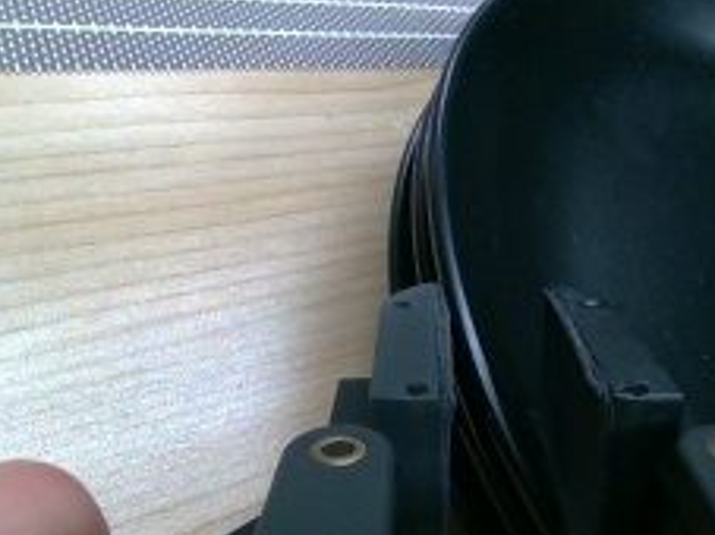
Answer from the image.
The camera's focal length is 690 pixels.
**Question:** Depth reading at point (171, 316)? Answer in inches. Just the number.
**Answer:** 5.5

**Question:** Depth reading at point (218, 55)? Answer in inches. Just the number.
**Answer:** 7.1

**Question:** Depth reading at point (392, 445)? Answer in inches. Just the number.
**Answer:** 2.9

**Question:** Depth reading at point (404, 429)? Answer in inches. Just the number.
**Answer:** 2.9

